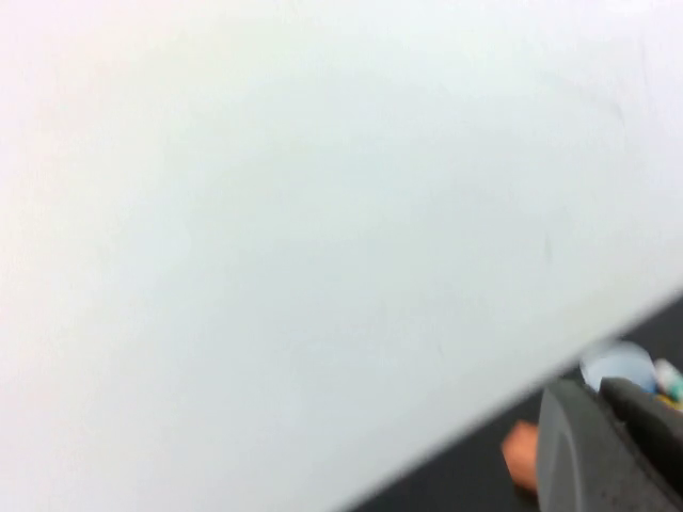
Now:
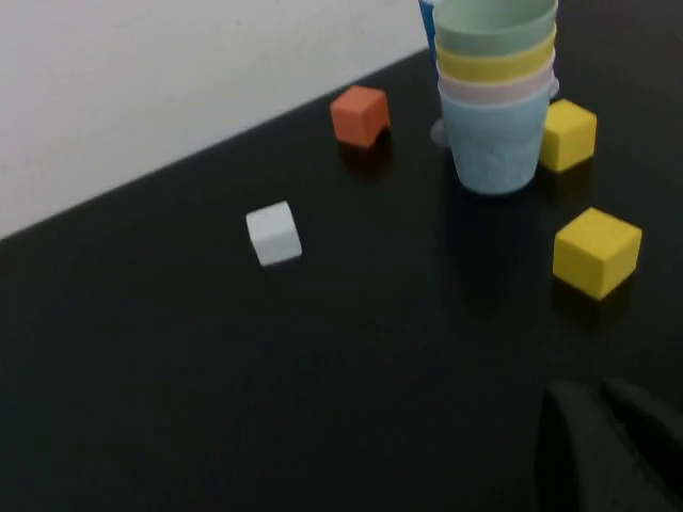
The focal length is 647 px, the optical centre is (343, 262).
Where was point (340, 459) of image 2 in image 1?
out of view
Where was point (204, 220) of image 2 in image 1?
out of view
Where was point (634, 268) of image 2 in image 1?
out of view
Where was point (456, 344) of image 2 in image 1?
out of view
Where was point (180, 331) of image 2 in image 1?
out of view
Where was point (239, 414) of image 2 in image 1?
out of view
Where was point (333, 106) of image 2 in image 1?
[505, 453]
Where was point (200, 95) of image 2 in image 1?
[376, 444]
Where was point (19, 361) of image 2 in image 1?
out of view
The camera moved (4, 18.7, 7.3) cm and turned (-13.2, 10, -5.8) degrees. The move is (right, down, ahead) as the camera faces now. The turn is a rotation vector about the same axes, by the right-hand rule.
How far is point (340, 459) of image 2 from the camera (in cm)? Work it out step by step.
In image 1: out of view, so can't triangulate
Depth ≈ 36.0 cm
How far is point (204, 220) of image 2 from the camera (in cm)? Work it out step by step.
In image 1: out of view, so can't triangulate
Depth ≈ 55.7 cm
